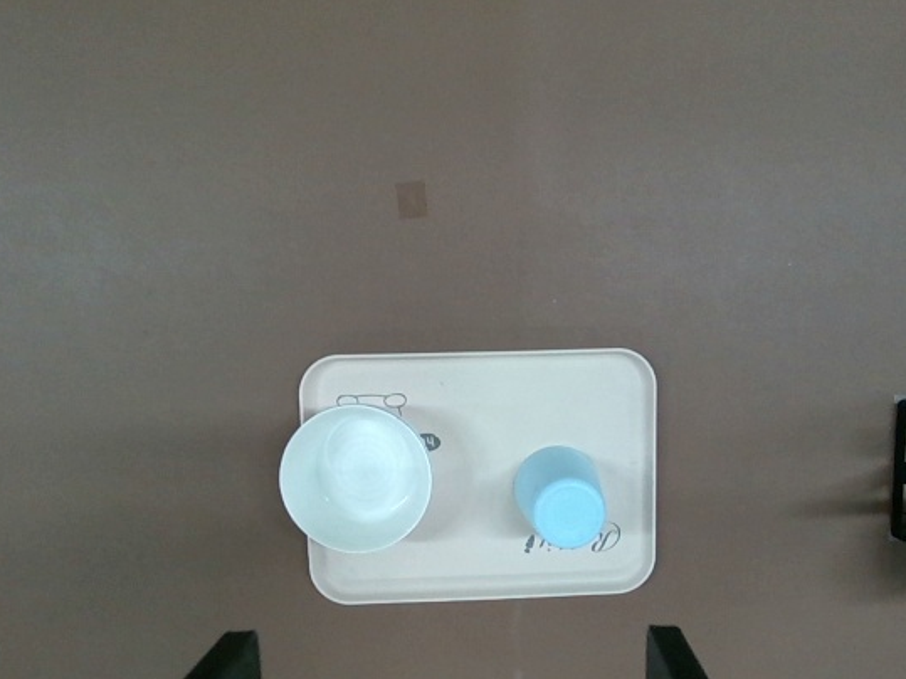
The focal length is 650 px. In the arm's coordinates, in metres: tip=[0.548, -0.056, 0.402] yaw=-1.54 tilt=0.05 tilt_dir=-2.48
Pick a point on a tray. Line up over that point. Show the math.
Tray: at (483, 410)
Going straight down, the gripper lands at: (472, 406)
Offset right in the image ≈ 0.009 m
Offset up in the image ≈ -0.004 m
Image right, in the arm's axes = (cos(yaw), sin(yaw)) = (cos(-1.54), sin(-1.54)) = (0.031, -1.000)
Image up, in the arm's axes = (-sin(yaw), cos(yaw)) = (1.000, 0.031)
Move = offset right * image right + offset up * image up = 0.009 * (0.031, -1.000) + (-0.004) * (1.000, 0.031) = (-0.004, -0.009) m
Goal = tip + move = (0.548, -0.056) + (-0.004, -0.009) = (0.544, -0.065) m
Distance to move = sqrt((-0.004)^2 + (-0.009)^2) = 0.010 m
Already lined up (within 0.02 m)? 0.010 < 0.02, so yes
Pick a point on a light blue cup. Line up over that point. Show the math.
Light blue cup: at (557, 486)
Going straight down, the gripper lands at: (472, 406)
Offset right in the image ≈ 0.063 m
Offset up in the image ≈ -0.049 m
Image right, in the arm's axes = (cos(yaw), sin(yaw)) = (cos(-1.54), sin(-1.54)) = (0.031, -1.000)
Image up, in the arm's axes = (-sin(yaw), cos(yaw)) = (1.000, 0.031)
Move = offset right * image right + offset up * image up = 0.063 * (0.031, -1.000) + (-0.049) * (1.000, 0.031) = (-0.047, -0.065) m
Goal = tip + move = (0.548, -0.056) + (-0.047, -0.065) = (0.501, -0.121) m
Distance to move = sqrt((-0.047)^2 + (-0.065)^2) = 0.080 m
Already lined up (within 0.02 m)? 0.080 >= 0.02, so no
